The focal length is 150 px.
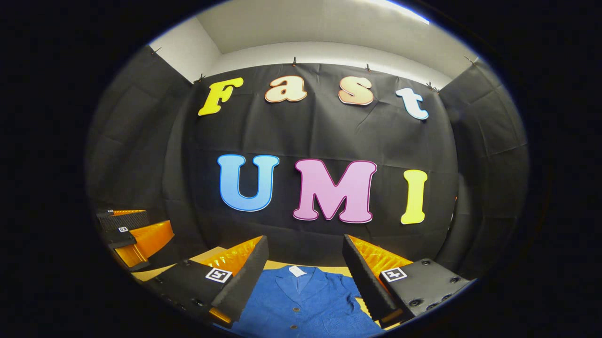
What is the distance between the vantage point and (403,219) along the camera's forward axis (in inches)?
23.69

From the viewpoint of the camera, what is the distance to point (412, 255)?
1.885 feet

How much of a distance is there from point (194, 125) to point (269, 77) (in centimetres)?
60.7

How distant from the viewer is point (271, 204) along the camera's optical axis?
0.71m

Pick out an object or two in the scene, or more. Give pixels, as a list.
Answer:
- blue garment (301, 305)

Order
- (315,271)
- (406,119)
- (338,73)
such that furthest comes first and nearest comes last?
(338,73)
(406,119)
(315,271)

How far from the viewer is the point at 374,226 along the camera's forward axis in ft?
2.06

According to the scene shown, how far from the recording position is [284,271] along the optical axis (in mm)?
594

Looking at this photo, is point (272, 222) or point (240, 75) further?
point (240, 75)

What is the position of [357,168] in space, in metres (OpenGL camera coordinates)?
(0.257, 0.021, -0.662)

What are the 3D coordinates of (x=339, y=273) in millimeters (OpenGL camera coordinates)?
(195, -590, -586)

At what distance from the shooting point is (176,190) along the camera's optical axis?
657 mm

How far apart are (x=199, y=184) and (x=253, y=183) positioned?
1.204ft

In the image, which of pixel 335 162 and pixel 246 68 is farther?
pixel 246 68

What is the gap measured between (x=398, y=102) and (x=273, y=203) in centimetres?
99.6

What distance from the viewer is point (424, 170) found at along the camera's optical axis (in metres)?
0.61

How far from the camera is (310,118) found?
0.73 m

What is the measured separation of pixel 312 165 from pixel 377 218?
17.19 inches
